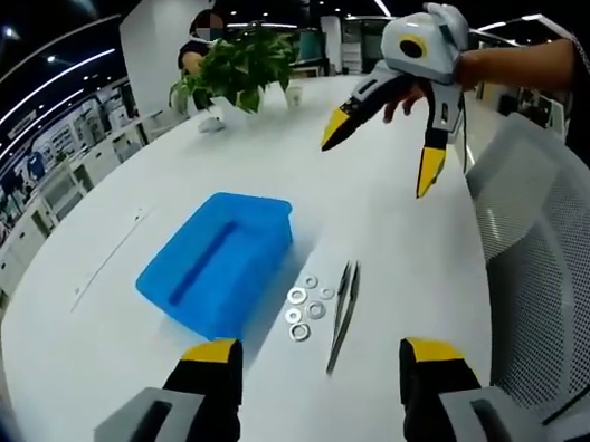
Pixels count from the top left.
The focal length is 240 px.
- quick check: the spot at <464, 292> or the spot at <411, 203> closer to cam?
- The spot at <464, 292>
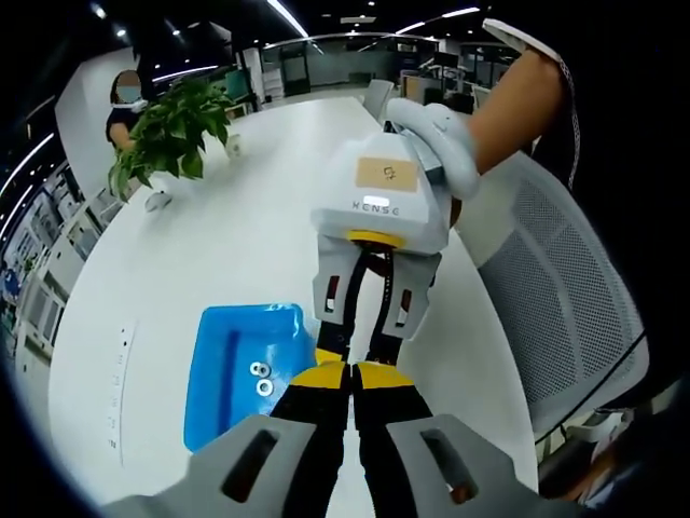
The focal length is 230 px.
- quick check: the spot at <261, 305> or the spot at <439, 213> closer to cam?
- The spot at <439, 213>
